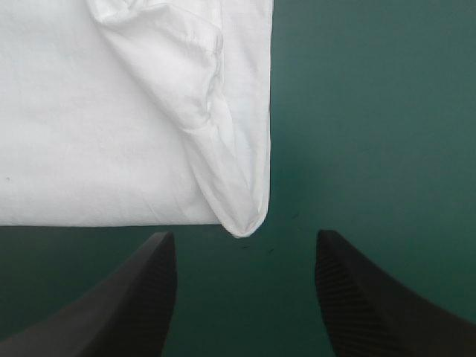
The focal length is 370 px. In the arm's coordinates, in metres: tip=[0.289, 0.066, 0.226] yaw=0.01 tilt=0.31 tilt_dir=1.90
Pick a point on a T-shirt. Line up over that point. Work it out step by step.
T-shirt: at (238, 213)
Going straight down, the gripper lands at: (258, 193)
Gap right in the picture ≈ -0.014 m
Gap up in the picture ≈ -0.015 m
Picture right, in the arm's axes = (cos(yaw), sin(yaw)) = (cos(0.01), sin(0.01)) = (1.000, 0.010)
Picture up, in the arm's axes = (-sin(yaw), cos(yaw)) = (-0.010, 1.000)
Move = gap right · picture right + gap up · picture up = -0.014 · (1.000, 0.010) + (-0.015) · (-0.010, 1.000) = (-0.014, -0.015) m
New position = tip + move = (0.289, 0.066) + (-0.014, -0.015) = (0.275, 0.051) m
Distance to move = √((-0.014)² + (-0.015)²) = 0.021 m
Already lined up (within 0.02 m)? 0.021 ≥ 0.02, so no
